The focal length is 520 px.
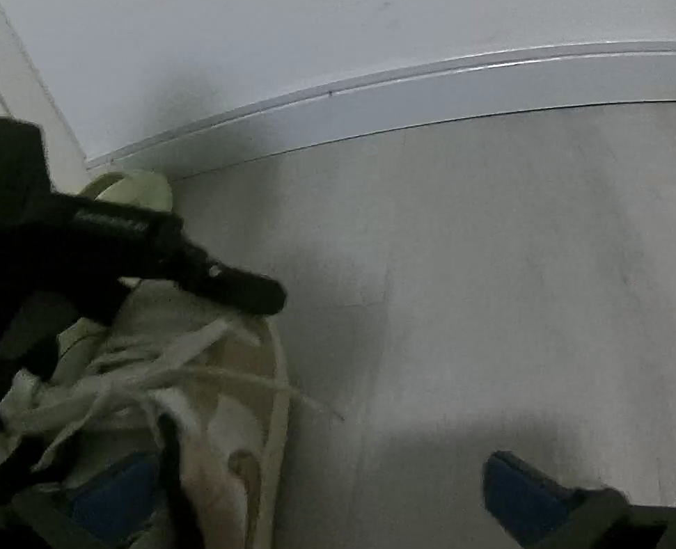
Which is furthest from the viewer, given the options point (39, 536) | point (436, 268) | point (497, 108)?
point (497, 108)

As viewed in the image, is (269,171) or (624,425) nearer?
(624,425)

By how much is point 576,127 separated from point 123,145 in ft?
1.677

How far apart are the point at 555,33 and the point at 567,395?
1.148 feet

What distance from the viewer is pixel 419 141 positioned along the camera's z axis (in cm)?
48.9

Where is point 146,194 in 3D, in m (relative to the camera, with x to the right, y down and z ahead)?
(-0.187, -0.081, 0.483)

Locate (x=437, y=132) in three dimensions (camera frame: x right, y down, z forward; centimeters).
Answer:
(9.8, -14.1, 49.2)

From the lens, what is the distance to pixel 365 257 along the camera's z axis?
0.382 m

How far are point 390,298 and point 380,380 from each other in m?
0.066

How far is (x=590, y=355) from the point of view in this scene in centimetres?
26.5

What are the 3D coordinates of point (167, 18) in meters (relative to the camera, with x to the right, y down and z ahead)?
(-0.172, -0.268, 0.467)

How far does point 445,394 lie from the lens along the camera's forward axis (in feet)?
0.903

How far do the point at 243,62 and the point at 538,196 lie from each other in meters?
0.320

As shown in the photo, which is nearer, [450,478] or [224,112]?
[450,478]

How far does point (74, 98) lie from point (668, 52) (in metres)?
0.653

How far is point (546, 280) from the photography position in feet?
1.036

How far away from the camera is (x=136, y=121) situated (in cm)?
56.6

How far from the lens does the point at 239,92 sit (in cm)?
52.6

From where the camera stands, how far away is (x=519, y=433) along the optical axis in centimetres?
24.5

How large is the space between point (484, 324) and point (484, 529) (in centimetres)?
12.8

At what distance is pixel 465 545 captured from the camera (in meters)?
0.210

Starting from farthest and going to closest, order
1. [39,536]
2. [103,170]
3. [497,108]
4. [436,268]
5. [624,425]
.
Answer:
[103,170]
[497,108]
[436,268]
[624,425]
[39,536]

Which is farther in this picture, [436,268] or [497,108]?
[497,108]
